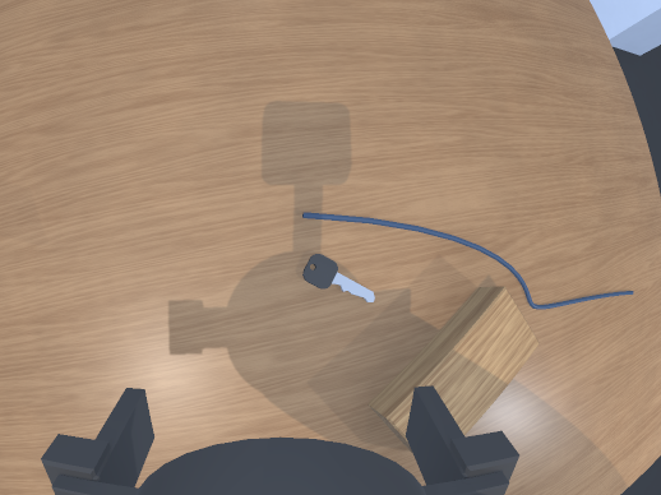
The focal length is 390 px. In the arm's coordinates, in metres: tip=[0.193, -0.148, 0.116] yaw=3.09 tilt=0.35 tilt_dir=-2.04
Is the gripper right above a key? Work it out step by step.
Key: at (332, 276)
Spot straight below the gripper: (254, 361)
Offset right in the picture ≈ 0.049 m
Offset up in the picture ≈ 0.053 m
Picture right, in the arm's axes = (cos(yaw), sin(yaw)) = (cos(3.09), sin(3.09)) = (-0.999, 0.052)
Picture up, in the arm's axes = (-sin(yaw), cos(yaw)) = (-0.052, -0.999)
Move = offset right × picture right + offset up × picture up = 0.049 × (-0.999, 0.052) + 0.053 × (-0.052, -0.999) = (-0.052, -0.050) m
New position = tip + move = (0.193, -0.148) + (-0.052, -0.050) = (0.141, -0.198) m
Distance to move = √((-0.052)² + (-0.050)²) = 0.072 m
Lined up (within 0.02 m)? 0.072 ≥ 0.02, so no
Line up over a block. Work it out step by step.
Block: at (463, 362)
Spot straight below the gripper: (254, 361)
Offset right in the picture ≈ 0.127 m
Offset up in the picture ≈ -0.003 m
Picture right, in the arm's axes = (cos(yaw), sin(yaw)) = (cos(3.09), sin(3.09)) = (-0.999, 0.052)
Picture up, in the arm's axes = (-sin(yaw), cos(yaw)) = (-0.052, -0.999)
Move = offset right × picture right + offset up × picture up = 0.127 × (-0.999, 0.052) + (-0.003) × (-0.052, -0.999) = (-0.127, 0.010) m
New position = tip + move = (0.193, -0.148) + (-0.127, 0.010) = (0.066, -0.138) m
Distance to move = √((-0.127)² + 0.010²) = 0.127 m
Lined up before the move (within 0.02 m)? 0.127 ≥ 0.02, so no
